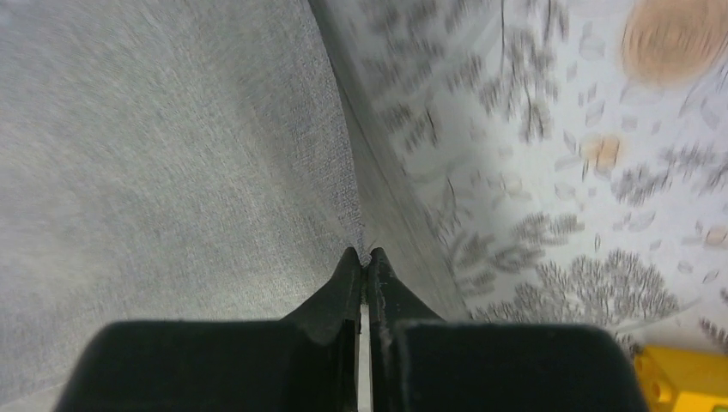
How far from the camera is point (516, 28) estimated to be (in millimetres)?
156

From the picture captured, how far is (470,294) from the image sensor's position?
0.202m

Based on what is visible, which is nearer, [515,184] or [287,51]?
[287,51]

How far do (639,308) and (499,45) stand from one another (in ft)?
0.490

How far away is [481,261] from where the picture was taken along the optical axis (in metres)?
0.194

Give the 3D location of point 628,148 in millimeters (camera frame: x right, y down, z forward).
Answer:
(117, -27, 164)

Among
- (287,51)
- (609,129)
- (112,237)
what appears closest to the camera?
(287,51)

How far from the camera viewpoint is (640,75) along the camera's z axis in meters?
0.154

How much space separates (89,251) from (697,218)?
305 mm

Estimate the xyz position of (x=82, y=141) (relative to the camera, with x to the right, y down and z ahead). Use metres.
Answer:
(-0.135, -0.033, 0.174)

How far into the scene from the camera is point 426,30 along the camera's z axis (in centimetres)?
16.3

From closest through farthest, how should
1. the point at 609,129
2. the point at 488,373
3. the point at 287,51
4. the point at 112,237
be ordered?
the point at 488,373 → the point at 287,51 → the point at 609,129 → the point at 112,237

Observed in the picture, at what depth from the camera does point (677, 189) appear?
16.6 cm

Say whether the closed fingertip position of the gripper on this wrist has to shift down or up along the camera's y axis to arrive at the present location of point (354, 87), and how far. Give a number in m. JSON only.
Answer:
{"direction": "up", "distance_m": 0.076}

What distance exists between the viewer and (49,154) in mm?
181

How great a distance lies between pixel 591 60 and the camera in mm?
155

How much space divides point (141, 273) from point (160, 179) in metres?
0.058

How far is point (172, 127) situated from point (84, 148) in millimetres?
52

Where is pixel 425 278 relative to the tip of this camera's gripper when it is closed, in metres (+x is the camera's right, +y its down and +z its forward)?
(0.032, 0.019, 0.054)

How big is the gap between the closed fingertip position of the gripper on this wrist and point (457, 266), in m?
0.070

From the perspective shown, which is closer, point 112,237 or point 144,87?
point 144,87

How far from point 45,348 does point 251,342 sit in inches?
11.72

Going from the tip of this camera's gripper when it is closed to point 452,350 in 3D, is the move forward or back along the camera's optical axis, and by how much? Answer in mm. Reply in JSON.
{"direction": "back", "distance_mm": 117}

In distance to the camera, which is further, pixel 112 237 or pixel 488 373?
pixel 112 237

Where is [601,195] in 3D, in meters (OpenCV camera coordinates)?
(0.110, -0.007, 0.173)

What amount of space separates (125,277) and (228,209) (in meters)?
0.083

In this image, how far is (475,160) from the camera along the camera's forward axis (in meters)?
0.178
